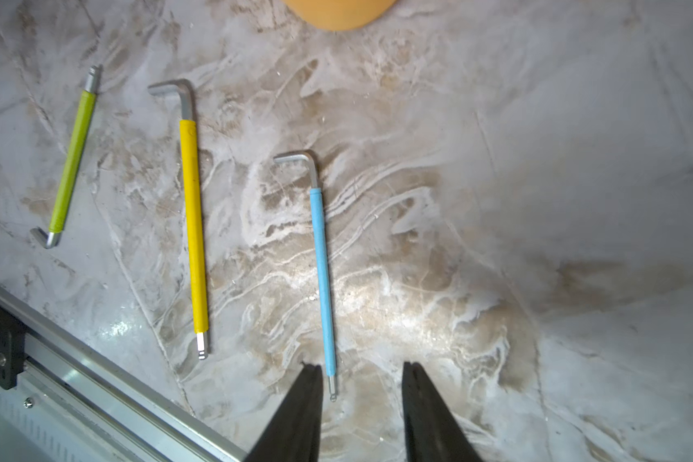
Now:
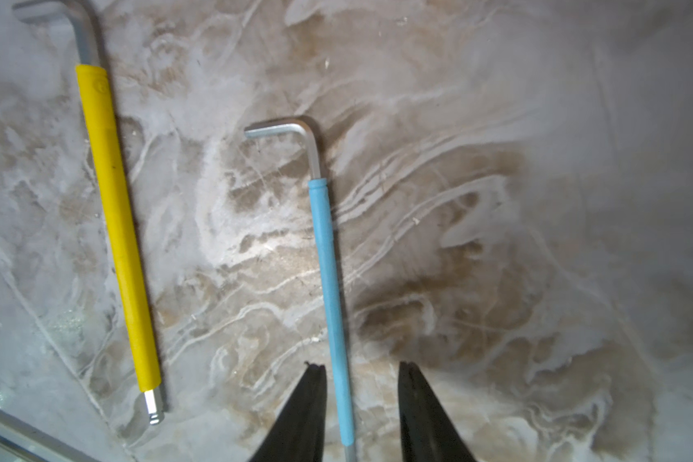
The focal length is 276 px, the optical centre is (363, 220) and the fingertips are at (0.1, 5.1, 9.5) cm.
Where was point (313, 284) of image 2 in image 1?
[311, 258]
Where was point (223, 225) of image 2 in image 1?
[256, 218]
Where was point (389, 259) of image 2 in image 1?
[359, 241]
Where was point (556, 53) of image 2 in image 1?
[455, 114]
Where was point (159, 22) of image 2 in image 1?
[228, 95]
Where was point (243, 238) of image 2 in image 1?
[268, 227]
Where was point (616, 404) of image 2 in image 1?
[512, 347]
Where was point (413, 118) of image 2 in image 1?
[373, 151]
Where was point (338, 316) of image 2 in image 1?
[326, 280]
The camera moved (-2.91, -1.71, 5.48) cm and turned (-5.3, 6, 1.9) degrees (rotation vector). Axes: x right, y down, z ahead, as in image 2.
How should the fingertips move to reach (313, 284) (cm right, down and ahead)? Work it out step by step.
In image 1: (311, 258)
Lens distortion: small
Without the rotation = (311, 258) rotated by (5.3, -6, -1.9) degrees = (282, 235)
Disparity in y = 235 − 284 = -49 px
Pixels from centre = 235 − 220 = 15 px
Depth = (focal length × move down − pixels from centre × move ahead) / disparity = (276 × (-1.71) − 15 × 5.48) / (-49) = (-471.96 − 82.2) / (-49) = -554.16 / (-49) = 11.3 cm
Right of the camera ≈ -2.1 cm
Down from the camera ≈ 2.4 cm
From the fingertips = (right, down, depth) − fingertips = (-2.1, 2.4, 11.3) − (0.1, 5.1, 9.5) = (-2.2, -2.7, 1.8) cm
Between the fingers? no
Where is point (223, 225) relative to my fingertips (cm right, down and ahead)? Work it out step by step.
In image 1: (256, 218)
Lens distortion: small
Without the rotation = (256, 218) rotated by (5.3, -6, -1.9) degrees = (220, 196)
Disparity in y = 196 − 225 = -29 px
Pixels from centre = 196 − 220 = -24 px
Depth = (focal length × move down − pixels from centre × move ahead) / disparity = (276 × (-1.71) − (-24) × 5.48) / (-29) = (-471.96 − (-131.52)) / (-29) = -340.44 / (-29) = 11.7 cm
Right of the camera = (x − centre x) × depth / focal length = (223 − 363) × 11.7 / 276 = -5.9 cm
Down from the camera = (y − centre y) × depth / focal length = (225 − 220) × 11.7 / 276 = 0.2 cm
From the fingertips = (right, down, depth) − fingertips = (-5.9, 0.2, 11.7) − (0.1, 5.1, 9.5) = (-6.0, -4.9, 2.2) cm
Between the fingers? no
